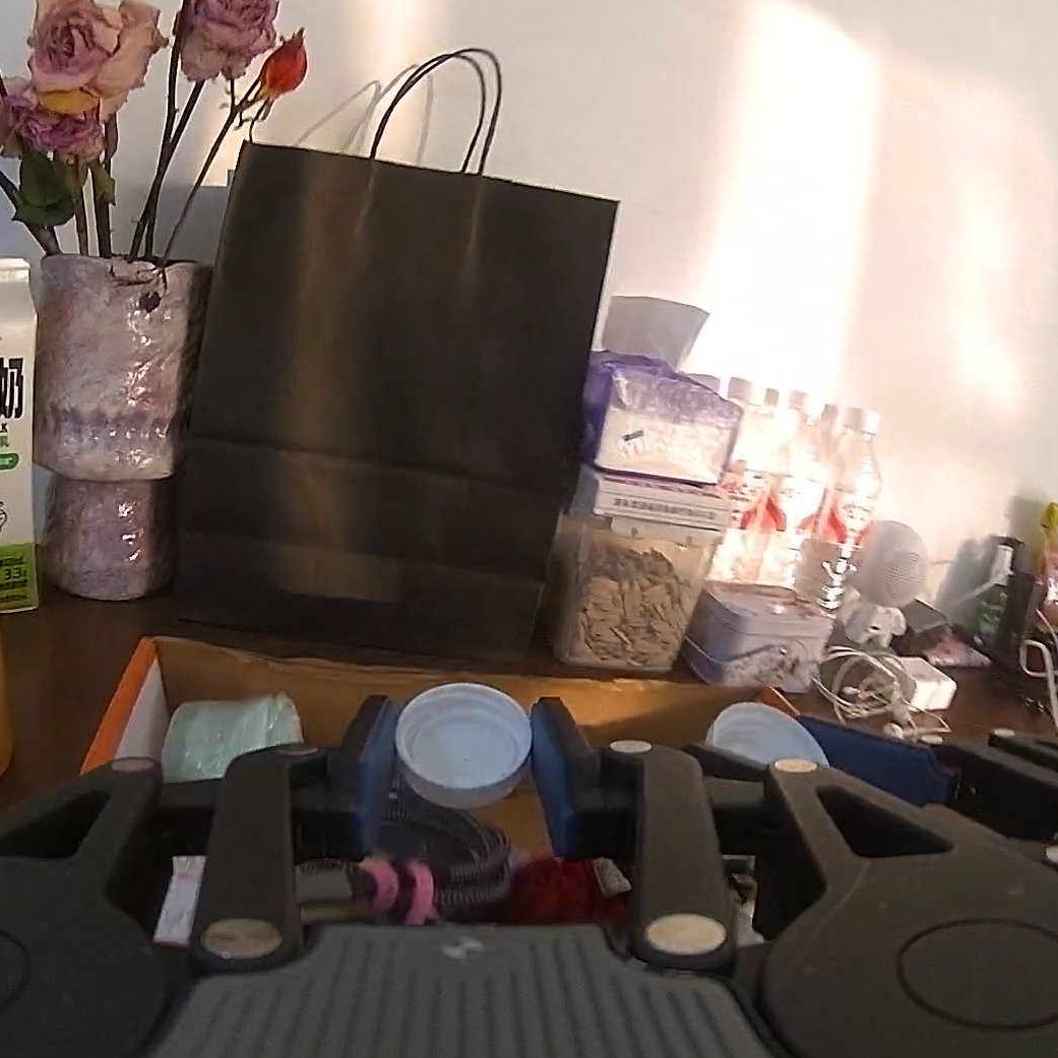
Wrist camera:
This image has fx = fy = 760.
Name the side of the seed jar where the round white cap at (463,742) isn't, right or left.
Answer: Right
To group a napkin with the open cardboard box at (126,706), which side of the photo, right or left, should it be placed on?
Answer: Left
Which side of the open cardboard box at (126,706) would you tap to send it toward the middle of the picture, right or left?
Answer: Left
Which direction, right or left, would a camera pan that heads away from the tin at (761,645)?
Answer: Left
